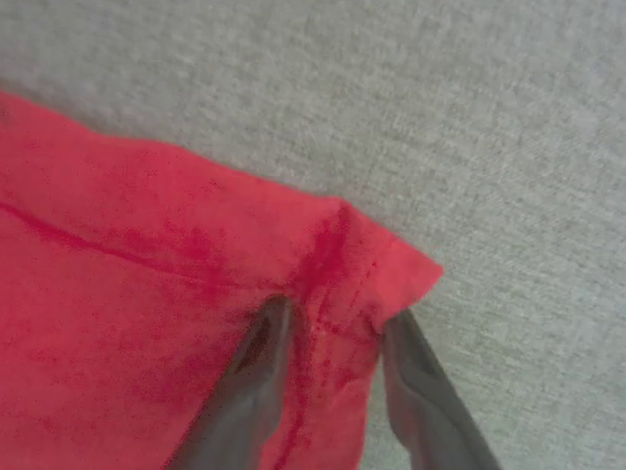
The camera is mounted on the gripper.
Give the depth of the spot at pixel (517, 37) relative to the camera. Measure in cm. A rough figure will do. approximately 9 centimetres
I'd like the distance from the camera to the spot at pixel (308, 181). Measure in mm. approximately 87 millimetres
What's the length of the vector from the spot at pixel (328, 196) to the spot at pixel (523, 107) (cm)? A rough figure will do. approximately 4 centimetres
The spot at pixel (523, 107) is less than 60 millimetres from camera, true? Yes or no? no
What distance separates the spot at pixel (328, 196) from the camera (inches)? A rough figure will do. approximately 3 inches
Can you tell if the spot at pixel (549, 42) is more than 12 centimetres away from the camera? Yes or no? no
